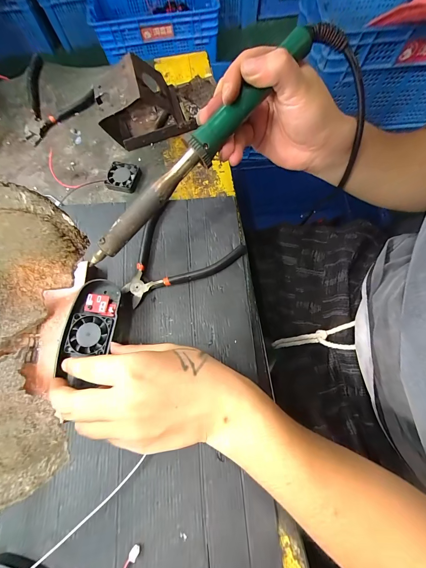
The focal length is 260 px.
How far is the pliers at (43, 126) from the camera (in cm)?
39.8
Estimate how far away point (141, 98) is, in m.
0.314
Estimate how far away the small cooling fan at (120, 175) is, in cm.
35.9
